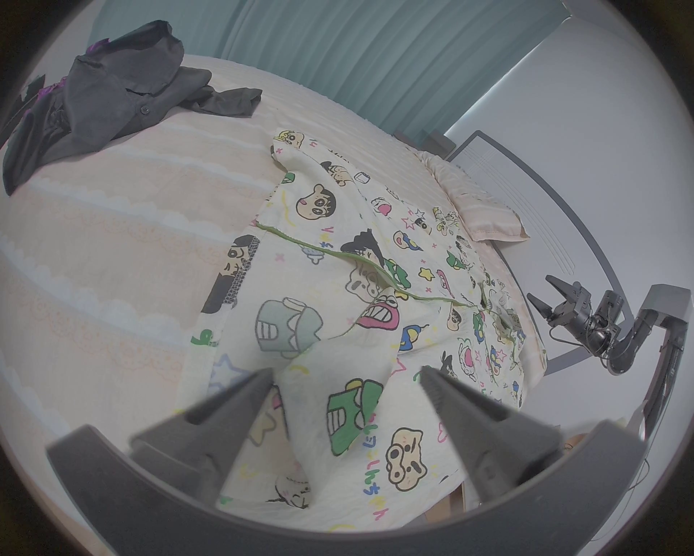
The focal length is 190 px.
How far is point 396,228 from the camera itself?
260mm

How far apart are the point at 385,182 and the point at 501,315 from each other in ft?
1.335

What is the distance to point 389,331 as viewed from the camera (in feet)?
0.456

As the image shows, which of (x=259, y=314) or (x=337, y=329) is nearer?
(x=259, y=314)

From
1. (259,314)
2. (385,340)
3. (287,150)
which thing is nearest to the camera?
(259,314)

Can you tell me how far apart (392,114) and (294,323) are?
5.579 feet

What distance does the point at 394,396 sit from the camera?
12.5 centimetres

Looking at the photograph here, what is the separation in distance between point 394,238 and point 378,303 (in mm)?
118

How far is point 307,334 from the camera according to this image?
0.121 meters

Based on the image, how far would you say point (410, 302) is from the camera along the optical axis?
0.187m

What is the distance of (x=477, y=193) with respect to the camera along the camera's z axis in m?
0.756

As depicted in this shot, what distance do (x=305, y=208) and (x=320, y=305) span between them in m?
0.099

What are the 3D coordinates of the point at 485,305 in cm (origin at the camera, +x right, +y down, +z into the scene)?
(27.9, 5.5, 31.9)

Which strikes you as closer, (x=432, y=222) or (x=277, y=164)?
(x=277, y=164)

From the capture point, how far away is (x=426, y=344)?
177 mm

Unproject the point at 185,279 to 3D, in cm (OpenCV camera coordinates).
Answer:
(-10.1, 0.1, 9.5)

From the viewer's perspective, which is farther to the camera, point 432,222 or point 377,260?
point 432,222

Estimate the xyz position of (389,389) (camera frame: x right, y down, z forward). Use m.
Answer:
(0.033, 0.083, 0.126)

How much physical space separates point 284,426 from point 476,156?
5.011 feet

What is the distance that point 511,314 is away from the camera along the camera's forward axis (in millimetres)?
386

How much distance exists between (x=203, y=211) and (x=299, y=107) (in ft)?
1.656

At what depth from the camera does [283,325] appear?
0.381 ft

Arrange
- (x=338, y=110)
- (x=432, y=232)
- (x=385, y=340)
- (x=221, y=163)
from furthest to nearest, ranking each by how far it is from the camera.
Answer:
(x=338, y=110) > (x=432, y=232) > (x=221, y=163) > (x=385, y=340)
